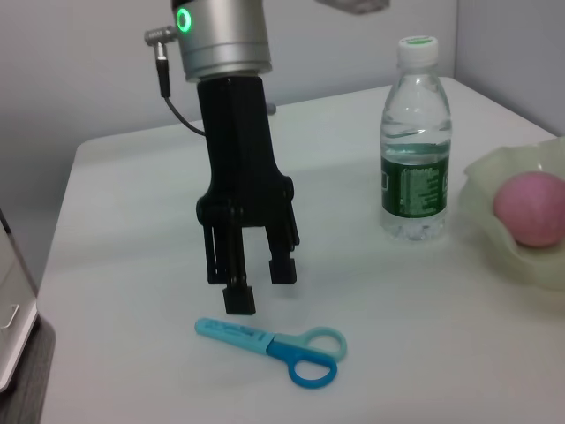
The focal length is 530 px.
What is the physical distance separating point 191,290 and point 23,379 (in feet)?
4.16

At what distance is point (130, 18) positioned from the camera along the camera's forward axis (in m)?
0.76

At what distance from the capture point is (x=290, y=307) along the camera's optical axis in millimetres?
447

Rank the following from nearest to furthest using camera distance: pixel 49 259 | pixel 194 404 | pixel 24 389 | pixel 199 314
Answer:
1. pixel 194 404
2. pixel 199 314
3. pixel 49 259
4. pixel 24 389

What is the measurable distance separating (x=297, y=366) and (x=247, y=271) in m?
0.13

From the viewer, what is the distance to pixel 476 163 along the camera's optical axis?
51.1 centimetres

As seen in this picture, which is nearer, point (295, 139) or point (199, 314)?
point (199, 314)

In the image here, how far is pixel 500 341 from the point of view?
1.292 feet

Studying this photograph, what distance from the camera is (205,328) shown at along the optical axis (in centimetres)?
43.1

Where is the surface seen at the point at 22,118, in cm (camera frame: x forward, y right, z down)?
(78.1, -38.4, -13.7)

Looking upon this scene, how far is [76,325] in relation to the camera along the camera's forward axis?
0.45m

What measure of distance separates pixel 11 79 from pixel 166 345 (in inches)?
20.66

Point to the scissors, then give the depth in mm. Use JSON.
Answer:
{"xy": [274, 341], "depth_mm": 407}

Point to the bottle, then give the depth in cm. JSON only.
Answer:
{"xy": [414, 140], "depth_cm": 45.5}

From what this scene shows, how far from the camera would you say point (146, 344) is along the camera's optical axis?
1.400 feet

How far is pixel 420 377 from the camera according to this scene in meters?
0.37

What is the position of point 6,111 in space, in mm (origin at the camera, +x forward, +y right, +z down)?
(771, -402, -145)

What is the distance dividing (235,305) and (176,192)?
12.04 inches

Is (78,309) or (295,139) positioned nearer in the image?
(78,309)
